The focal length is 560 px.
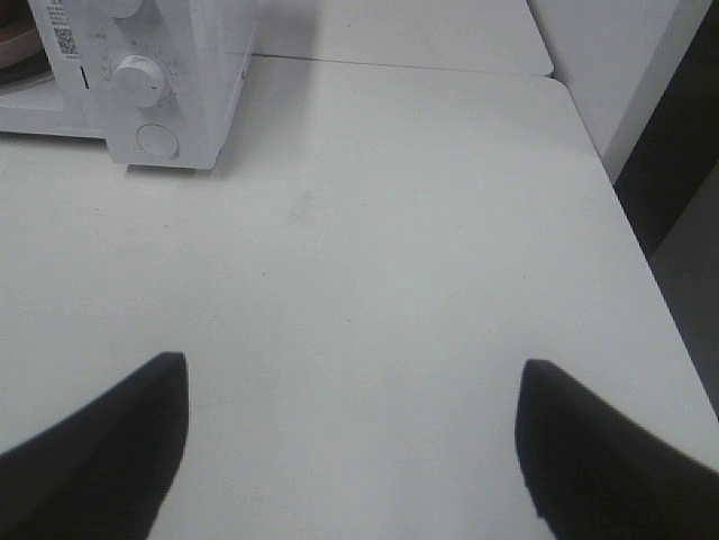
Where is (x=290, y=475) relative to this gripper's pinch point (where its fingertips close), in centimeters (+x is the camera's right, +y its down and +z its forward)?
(-4.3, 10.9, 23.0)

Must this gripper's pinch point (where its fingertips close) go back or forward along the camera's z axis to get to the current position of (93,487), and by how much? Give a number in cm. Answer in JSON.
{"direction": "back", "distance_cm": 3.8}

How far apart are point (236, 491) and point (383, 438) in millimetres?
97

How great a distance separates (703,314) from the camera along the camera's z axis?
3.412 ft

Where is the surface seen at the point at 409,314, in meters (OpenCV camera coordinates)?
(0.039, 0.051, 0.440)

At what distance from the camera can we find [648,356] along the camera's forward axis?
0.43m

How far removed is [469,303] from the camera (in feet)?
1.48

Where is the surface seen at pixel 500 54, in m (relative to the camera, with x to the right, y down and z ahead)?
(0.182, -0.251, 0.730)

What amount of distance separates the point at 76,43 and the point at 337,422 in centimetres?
34.3

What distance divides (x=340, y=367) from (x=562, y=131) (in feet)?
1.27

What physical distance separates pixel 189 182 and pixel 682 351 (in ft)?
1.45

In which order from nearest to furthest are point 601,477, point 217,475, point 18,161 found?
point 601,477
point 217,475
point 18,161

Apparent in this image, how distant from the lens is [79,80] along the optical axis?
0.46m

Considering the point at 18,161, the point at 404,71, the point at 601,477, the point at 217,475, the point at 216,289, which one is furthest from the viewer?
the point at 404,71

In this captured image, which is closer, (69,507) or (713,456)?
(69,507)

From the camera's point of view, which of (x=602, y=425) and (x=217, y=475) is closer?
(x=602, y=425)

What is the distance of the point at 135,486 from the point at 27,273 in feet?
1.35

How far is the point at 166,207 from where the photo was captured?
505 millimetres

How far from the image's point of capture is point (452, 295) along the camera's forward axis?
17.94 inches

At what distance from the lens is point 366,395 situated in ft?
1.28

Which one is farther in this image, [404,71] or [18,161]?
[404,71]

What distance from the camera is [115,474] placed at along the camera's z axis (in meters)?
0.09

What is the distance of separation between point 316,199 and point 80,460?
0.45m

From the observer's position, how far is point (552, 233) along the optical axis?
20.20 inches

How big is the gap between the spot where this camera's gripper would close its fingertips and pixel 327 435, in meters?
0.27

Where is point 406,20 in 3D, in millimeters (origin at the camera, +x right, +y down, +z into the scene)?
(64, -313, 776)

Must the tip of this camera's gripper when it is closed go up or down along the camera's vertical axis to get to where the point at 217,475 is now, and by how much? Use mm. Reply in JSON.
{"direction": "down", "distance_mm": 108}
